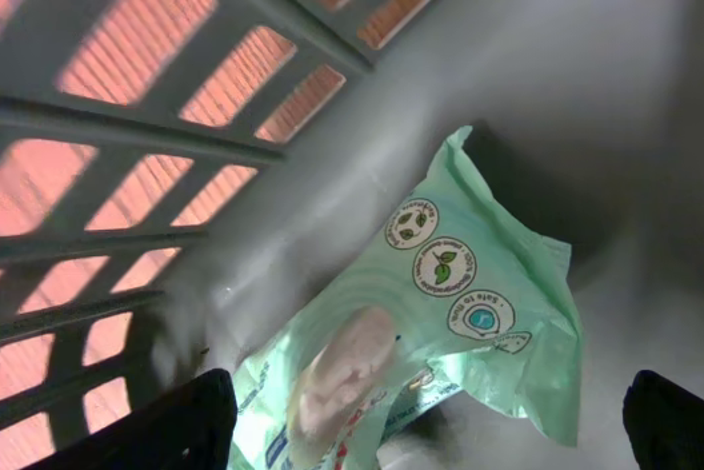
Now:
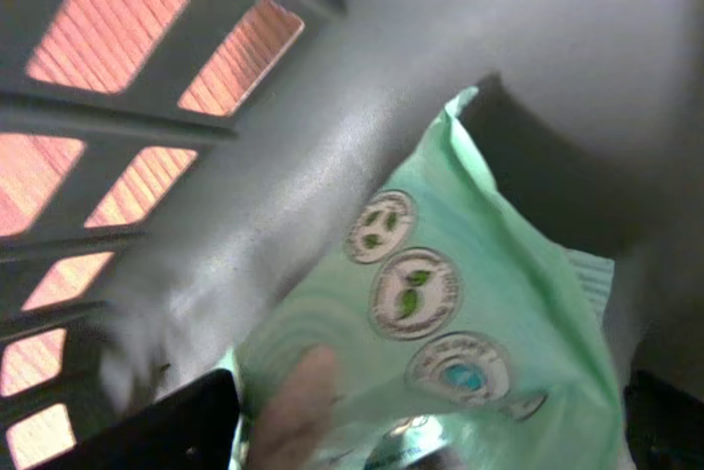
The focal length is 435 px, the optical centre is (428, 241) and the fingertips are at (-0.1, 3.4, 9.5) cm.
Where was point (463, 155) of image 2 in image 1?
[466, 174]
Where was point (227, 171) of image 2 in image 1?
[276, 186]
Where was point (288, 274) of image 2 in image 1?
[318, 268]
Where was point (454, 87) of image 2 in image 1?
[451, 126]
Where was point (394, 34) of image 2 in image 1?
[406, 86]
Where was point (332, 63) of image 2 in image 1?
[359, 106]
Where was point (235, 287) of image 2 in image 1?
[270, 280]
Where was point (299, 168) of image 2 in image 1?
[329, 185]
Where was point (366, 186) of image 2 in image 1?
[382, 199]
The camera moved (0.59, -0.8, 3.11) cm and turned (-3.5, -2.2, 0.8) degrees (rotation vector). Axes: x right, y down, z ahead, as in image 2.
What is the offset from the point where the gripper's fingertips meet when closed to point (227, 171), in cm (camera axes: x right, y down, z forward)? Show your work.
Match in image 1: (276, 186)
Lens distortion: small
Corrected for the turn = (276, 186) rotated by (3.5, 2.2, -0.8) degrees = (292, 162)
Disparity in x = 292 - 227 = 65 px
Pixels from centre = 292 - 428 = -136 px
Depth = (focal length × move right - pixels from centre × move ahead) / disparity = (435 × 0.59 - (-136) × 3.11) / 65 = (256.65 - (-422.96)) / 65 = 679.61 / 65 = 10.5 cm
Right of the camera = (x - centre x) × depth / focal length = (227 - 428) × 10.5 / 435 = -4.9 cm
Down from the camera = (y - centre y) × depth / focal length = (171 - 241) × 10.5 / 435 = -1.7 cm
Offset = (right, down, depth) - fingertips = (-4.9, -1.7, 10.5) - (-0.1, 3.4, 9.5) = (-4.8, -5.1, 1.0) cm
If I closed now, would that point be between the fingertips? no
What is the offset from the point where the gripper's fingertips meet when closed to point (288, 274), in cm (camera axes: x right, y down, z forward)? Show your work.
Match in image 1: (318, 268)
Lens distortion: small
Corrected for the turn = (318, 268) rotated by (3.5, 2.2, -0.8) degrees = (336, 243)
Disparity in x = 336 - 288 = 48 px
Pixels from centre = 336 - 428 = -92 px
Depth = (focal length × move right - pixels from centre × move ahead) / disparity = (435 × 0.59 - (-92) × 3.11) / 48 = (256.65 - (-286.12)) / 48 = 542.77 / 48 = 11.3 cm
Right of the camera = (x - centre x) × depth / focal length = (288 - 428) × 11.3 / 435 = -3.6 cm
Down from the camera = (y - centre y) × depth / focal length = (274 - 241) × 11.3 / 435 = 0.9 cm
Offset = (right, down, depth) - fingertips = (-3.6, 0.9, 11.3) - (-0.1, 3.4, 9.5) = (-3.5, -2.5, 1.8) cm
If I closed now, would that point be between the fingertips? no
